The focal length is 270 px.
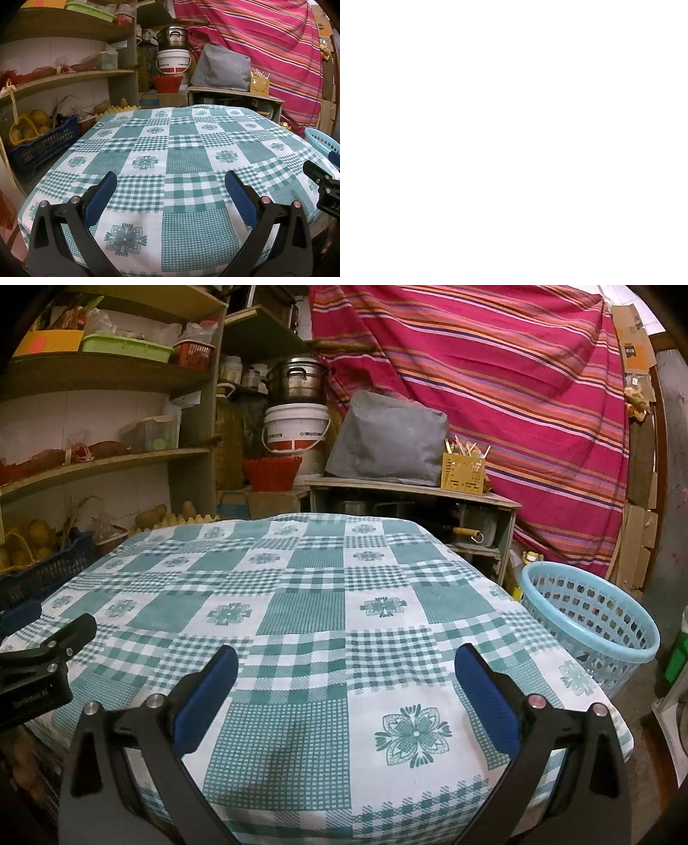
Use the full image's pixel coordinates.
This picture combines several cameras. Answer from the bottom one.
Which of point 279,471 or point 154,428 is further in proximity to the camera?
point 279,471

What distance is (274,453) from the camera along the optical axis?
1.056m

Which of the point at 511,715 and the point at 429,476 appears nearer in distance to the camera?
the point at 511,715

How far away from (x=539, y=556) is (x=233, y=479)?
1.434m

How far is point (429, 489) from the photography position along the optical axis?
31.81 inches

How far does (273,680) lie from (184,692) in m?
0.114

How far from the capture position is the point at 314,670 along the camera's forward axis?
0.610 feet

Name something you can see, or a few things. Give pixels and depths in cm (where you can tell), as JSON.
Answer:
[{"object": "striped magenta cloth", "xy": [495, 393], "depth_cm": 90.0}, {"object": "pale blue laundry-style basket", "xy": [589, 612]}]

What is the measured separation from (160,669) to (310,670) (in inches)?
4.99

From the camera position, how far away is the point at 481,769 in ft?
0.337

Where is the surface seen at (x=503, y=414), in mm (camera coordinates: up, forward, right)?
(714, 921, 743)

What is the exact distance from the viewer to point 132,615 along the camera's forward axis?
0.752ft

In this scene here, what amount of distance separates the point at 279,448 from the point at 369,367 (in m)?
0.591

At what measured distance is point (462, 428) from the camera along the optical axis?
0.995 meters

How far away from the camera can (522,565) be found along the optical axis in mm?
1023

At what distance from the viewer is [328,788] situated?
0.102 m

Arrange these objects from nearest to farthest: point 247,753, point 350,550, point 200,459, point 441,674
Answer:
1. point 247,753
2. point 441,674
3. point 350,550
4. point 200,459

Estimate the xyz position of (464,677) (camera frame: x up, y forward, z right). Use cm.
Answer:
(-4.6, 9.7, 5.0)
